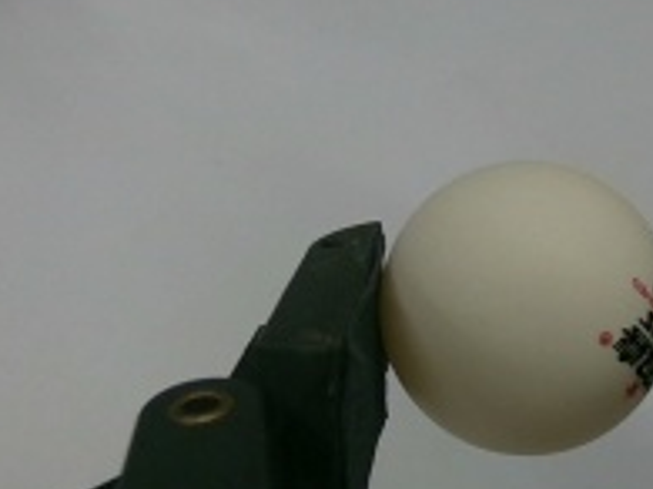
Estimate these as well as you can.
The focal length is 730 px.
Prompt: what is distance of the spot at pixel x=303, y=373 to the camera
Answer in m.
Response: Somewhere near 0.072 m.

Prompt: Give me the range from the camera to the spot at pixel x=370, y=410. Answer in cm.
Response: About 8.5 cm from the camera.

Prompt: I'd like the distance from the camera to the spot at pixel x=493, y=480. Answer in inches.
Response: Its depth is about 8.1 in.

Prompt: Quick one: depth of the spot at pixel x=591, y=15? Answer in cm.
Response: Roughly 31.7 cm from the viewpoint.

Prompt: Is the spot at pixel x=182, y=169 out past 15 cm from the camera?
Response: Yes

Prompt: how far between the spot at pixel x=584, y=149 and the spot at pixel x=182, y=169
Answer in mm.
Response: About 151 mm.

